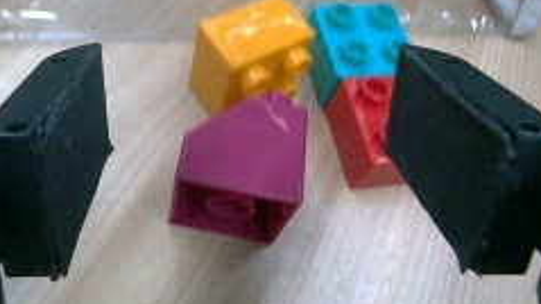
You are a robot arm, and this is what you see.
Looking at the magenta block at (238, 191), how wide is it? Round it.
approx. 3 cm
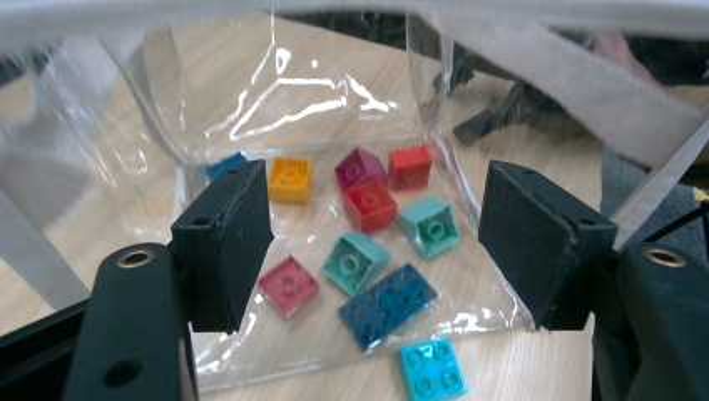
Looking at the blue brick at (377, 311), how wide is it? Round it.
approx. 3 cm
